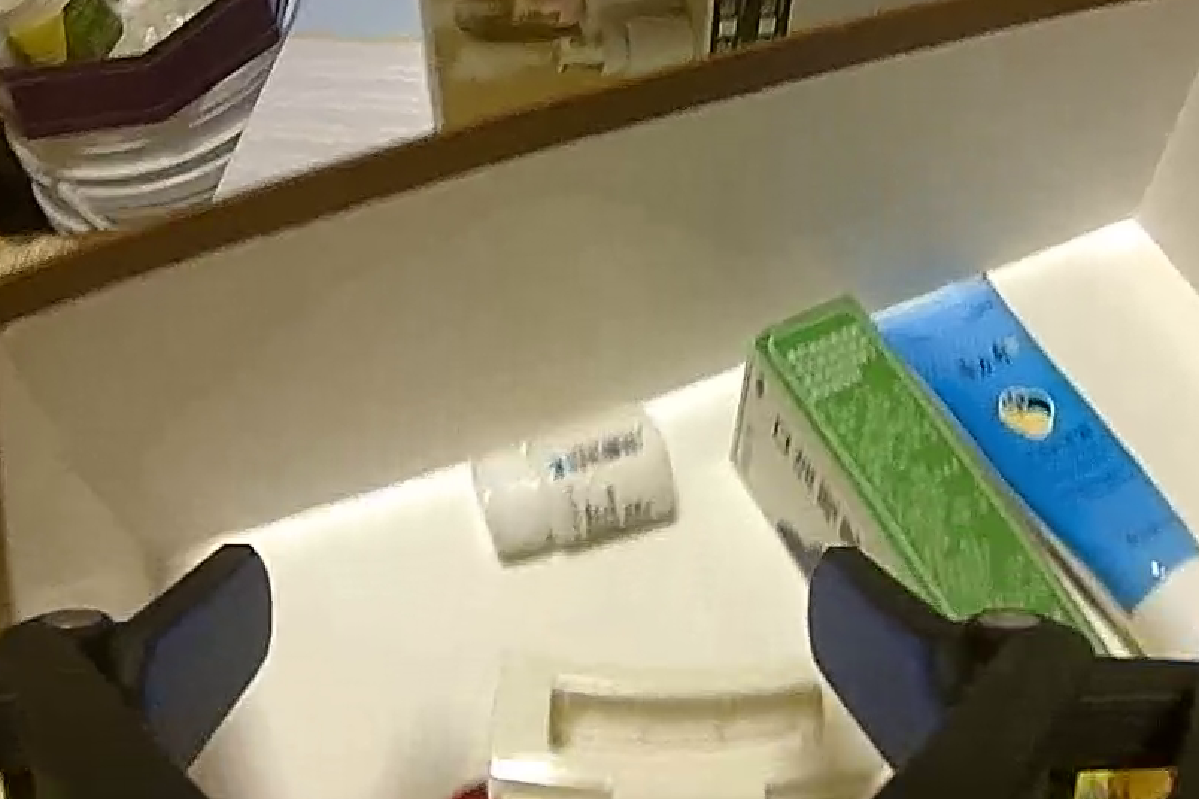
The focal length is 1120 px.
**Question:** If this photo were cut into a left photo and a right photo, which one, right or left, would the blue tube mostly be missing from?
**Answer:** Left

**Question:** Sweeping your eyes left to right across the picture, which one do you see second, the blue tube or the small white pill bottle at (579, 485)?
**Answer:** The blue tube

